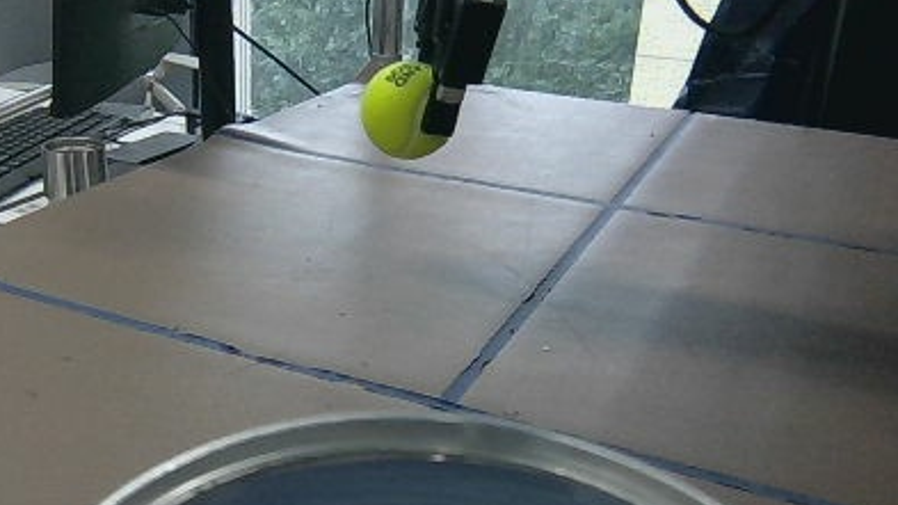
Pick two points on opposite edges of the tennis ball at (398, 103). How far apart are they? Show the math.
Physical size ≈ 6.4 cm
Opposite edges: (390, 64), (410, 158)
Size in the image = sqrt((410 - 390)^2 + (158 - 64)^2) = 96 px
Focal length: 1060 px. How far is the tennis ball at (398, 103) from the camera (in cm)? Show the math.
Depth = focal length * physical size / size in the image = 1060 * 6.4 / 96 = 70.7 cm
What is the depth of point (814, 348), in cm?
65.4
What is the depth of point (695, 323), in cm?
68.5
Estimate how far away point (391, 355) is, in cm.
62.8
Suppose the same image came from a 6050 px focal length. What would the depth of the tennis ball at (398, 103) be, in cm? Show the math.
Depth = focal length * physical size / size in the image = 6050 * 6.4 / 96 = 403.3 cm
